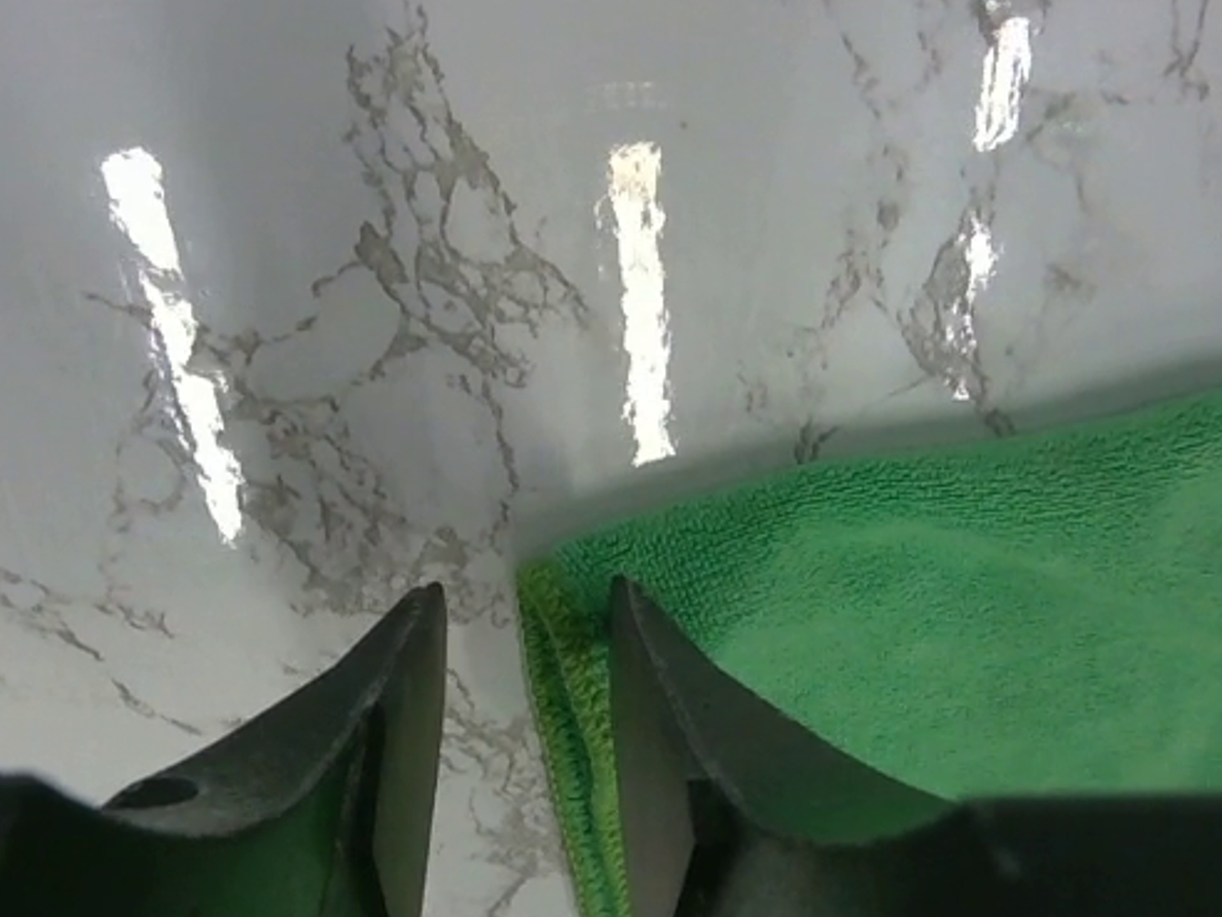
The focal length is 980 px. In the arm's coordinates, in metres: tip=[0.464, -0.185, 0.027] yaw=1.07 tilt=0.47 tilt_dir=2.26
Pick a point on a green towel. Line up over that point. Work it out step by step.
Green towel: at (1061, 610)
Spot straight below the gripper: (507, 560)
Offset right in the image: about 0.104 m
Offset up in the image: about -0.019 m
Image right, in the arm's axes = (cos(yaw), sin(yaw)) = (cos(1.07), sin(1.07)) = (0.480, 0.877)
Image up, in the arm's axes = (-sin(yaw), cos(yaw)) = (-0.877, 0.480)
Move = offset right * image right + offset up * image up = 0.104 * (0.480, 0.877) + (-0.019) * (-0.877, 0.480) = (0.067, 0.082) m
Goal = tip + move = (0.464, -0.185) + (0.067, 0.082) = (0.531, -0.103) m
Length of the move = sqrt(0.067^2 + 0.082^2) = 0.106 m
Lined up before moving (within 0.02 m)? 0.106 >= 0.02, so no
